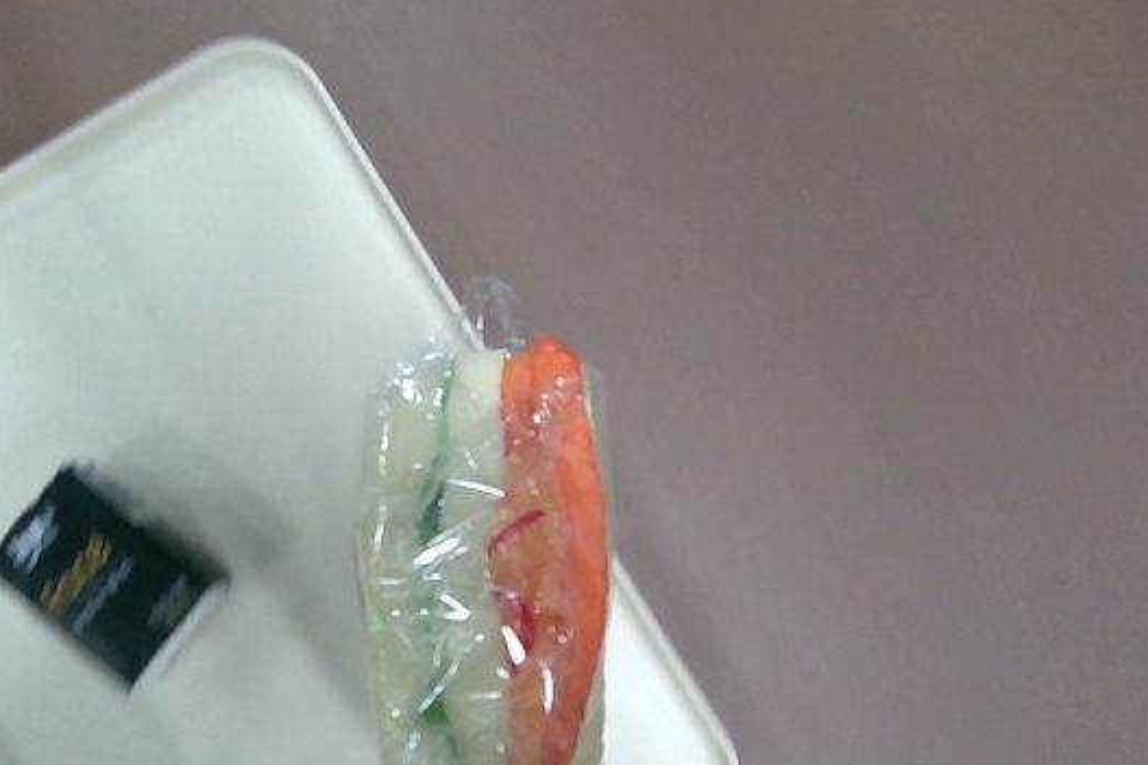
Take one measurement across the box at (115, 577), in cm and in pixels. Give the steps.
Physical size ≈ 7.3 cm
Edges: (28, 508), (186, 635)
Size in pixels = √((186 - 28)² + (635 - 508)²) = 203 px
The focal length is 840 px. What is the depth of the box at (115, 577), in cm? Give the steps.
Depth = focal length · physical size / size in pixels = 840 · 7.3 / 203 = 30.2 cm
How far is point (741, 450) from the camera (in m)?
0.349
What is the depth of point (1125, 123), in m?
0.358
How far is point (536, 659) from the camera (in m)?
0.137
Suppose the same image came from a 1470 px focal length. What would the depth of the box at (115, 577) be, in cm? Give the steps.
Depth = focal length · physical size / size in pixels = 1470 · 7.3 / 203 = 52.9 cm
